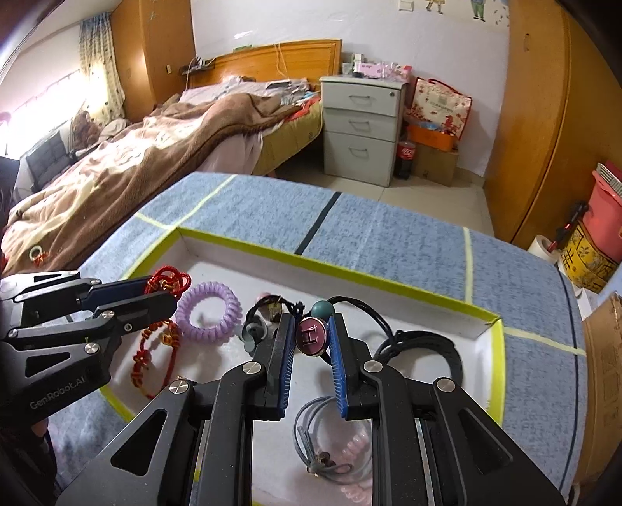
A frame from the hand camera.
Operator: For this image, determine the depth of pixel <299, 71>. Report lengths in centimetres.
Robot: Approximately 120.5 centimetres.
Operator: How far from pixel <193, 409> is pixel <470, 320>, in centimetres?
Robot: Straight line: 16.5 centimetres.
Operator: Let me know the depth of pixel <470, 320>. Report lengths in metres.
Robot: About 0.133 metres from the camera.
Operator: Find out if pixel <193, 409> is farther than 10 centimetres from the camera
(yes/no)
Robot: no
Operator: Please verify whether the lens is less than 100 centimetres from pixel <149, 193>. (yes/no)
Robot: yes
